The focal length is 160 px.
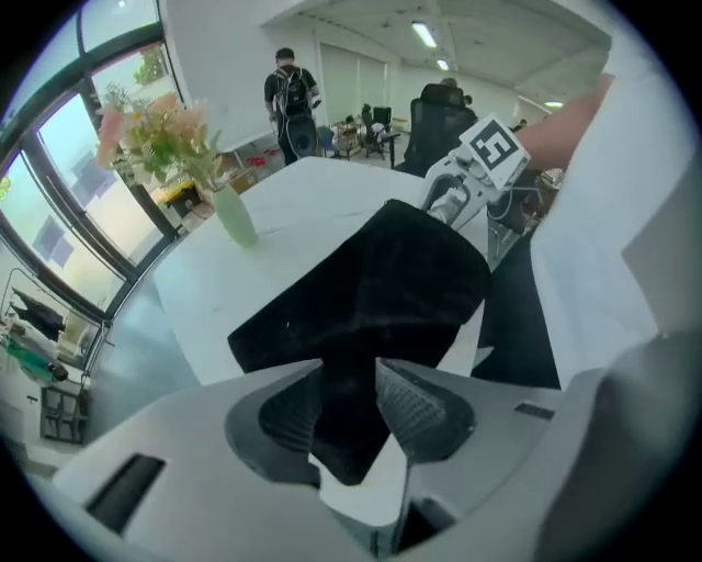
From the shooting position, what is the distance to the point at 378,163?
2894 millimetres

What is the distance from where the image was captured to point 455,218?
9.39 inches

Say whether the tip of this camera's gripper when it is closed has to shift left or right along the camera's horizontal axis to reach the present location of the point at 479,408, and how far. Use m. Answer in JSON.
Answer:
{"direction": "right", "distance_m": 0.039}

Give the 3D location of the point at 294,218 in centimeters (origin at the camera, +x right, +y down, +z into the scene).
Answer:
(-12.7, -14.0, 35.7)

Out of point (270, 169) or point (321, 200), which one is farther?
point (270, 169)

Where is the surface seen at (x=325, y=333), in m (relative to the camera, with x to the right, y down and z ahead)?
(-0.032, 0.070, 0.210)

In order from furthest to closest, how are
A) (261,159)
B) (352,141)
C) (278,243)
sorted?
1. (352,141)
2. (261,159)
3. (278,243)

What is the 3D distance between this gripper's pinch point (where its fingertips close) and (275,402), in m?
0.06

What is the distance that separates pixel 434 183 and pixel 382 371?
0.30 m

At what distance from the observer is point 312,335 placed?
0.21 m

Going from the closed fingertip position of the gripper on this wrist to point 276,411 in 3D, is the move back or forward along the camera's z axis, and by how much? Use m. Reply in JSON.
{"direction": "back", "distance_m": 0.047}

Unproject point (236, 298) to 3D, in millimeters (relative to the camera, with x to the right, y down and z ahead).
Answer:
(-193, 31, 250)

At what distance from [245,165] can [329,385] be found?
91.39 inches

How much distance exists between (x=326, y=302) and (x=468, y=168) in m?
0.29

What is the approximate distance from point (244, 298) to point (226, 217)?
0.482ft

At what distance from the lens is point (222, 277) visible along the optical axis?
276 mm

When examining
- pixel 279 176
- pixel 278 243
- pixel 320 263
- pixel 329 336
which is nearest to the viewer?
pixel 329 336

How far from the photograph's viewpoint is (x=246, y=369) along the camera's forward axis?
0.19m

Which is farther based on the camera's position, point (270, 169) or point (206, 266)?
point (270, 169)

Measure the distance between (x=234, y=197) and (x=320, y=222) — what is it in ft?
0.58

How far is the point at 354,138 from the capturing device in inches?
118.48

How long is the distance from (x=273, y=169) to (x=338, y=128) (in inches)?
89.93

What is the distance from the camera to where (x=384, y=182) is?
1.438 feet

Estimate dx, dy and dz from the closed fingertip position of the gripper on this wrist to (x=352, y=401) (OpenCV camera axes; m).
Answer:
(-0.005, 0.086, 0.056)

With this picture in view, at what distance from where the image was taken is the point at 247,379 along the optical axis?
0.07 metres

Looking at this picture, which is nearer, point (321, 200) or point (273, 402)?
point (273, 402)

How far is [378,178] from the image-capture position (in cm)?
45.6
